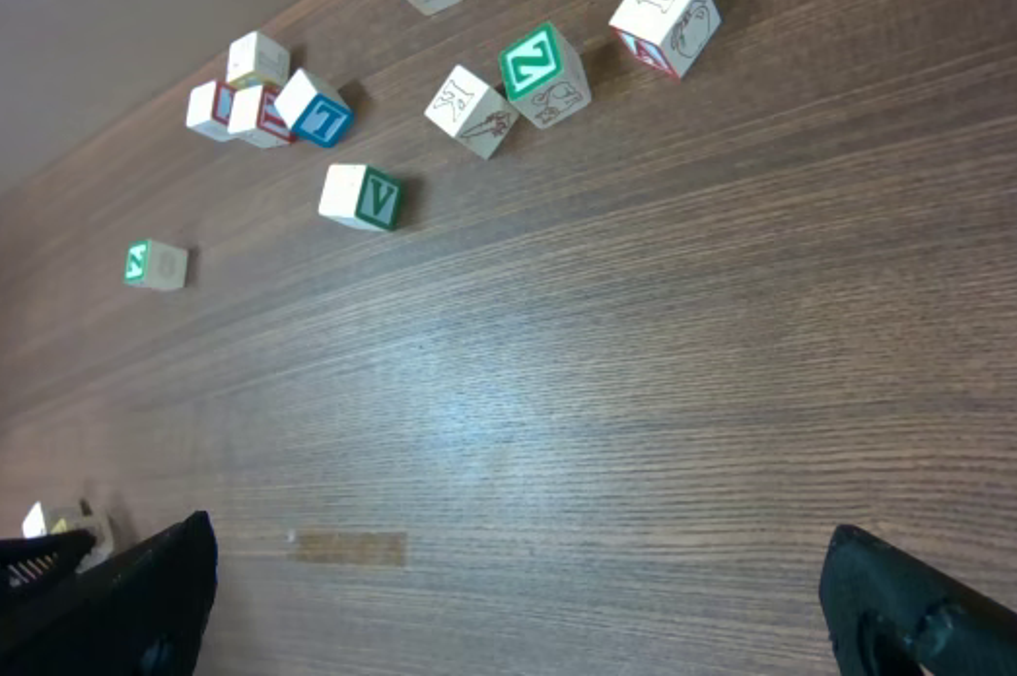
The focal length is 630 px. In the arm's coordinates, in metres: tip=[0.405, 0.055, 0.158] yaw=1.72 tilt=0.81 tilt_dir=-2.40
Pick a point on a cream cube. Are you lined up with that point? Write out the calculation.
Cream cube: pixel (666, 22)
Spot straight below the gripper: (744, 502)
Offset right in the picture ≈ -0.012 m
Offset up in the picture ≈ 0.189 m
Picture right, in the arm's axes = (cos(yaw), sin(yaw)) = (cos(1.72), sin(1.72)) = (-0.149, 0.989)
Picture up, in the arm's axes = (-sin(yaw), cos(yaw)) = (-0.989, -0.149)
Move = offset right × picture right + offset up × picture up = -0.012 × (-0.149, 0.989) + 0.189 × (-0.989, -0.149) = (-0.185, -0.040) m
Target = tip + move = (0.405, 0.055) + (-0.185, -0.040) = (0.220, 0.015) m
Distance to move = √((-0.185)² + (-0.040)²) = 0.189 m
Lined up (within 0.02 m)? 0.189 ≥ 0.02, so no
